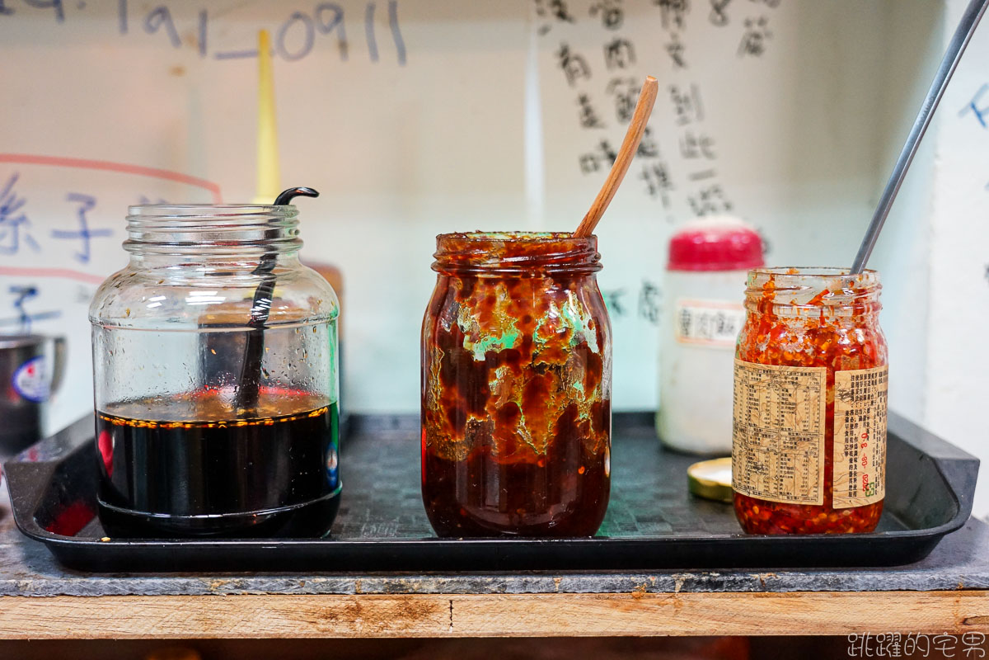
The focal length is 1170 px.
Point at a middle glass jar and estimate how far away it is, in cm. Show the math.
Location: (516, 386)
Edge pixels: (516, 535), (519, 232)
Size in the image = √((519 − 516)² + (535 − 232)²) = 303 px
Actual size ≈ 13.0 cm
Depth = focal length × actual size / size in the image = 1170 × 13.0 / 303 = 50.2 cm
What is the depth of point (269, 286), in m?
0.533
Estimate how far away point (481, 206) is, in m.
0.755
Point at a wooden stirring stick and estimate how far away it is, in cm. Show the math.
Location: (621, 157)
Edge pixels: (583, 237), (654, 78)
Size in the image = √((654 − 583)² + (237 − 78)²) = 174 px
Actual size ≈ 7.4 cm
Depth = focal length × actual size / size in the image = 1170 × 7.4 / 174 = 49.8 cm
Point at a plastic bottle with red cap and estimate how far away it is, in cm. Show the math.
Location: (703, 331)
Edge pixels: (689, 451), (719, 216)
Size in the image = √((719 − 689)² + (451 − 216)²) = 237 px
Actual size ≈ 14.0 cm
Depth = focal length × actual size / size in the image = 1170 × 14.0 / 237 = 69.1 cm
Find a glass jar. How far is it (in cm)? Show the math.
Location: (217, 377)
Edge pixels: (208, 208), (222, 535)
Size in the image = √((222 − 208)² + (535 − 208)²) = 327 px
Actual size ≈ 14.8 cm
Depth = focal length × actual size / size in the image = 1170 × 14.8 / 327 = 53.0 cm
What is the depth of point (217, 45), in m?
0.733
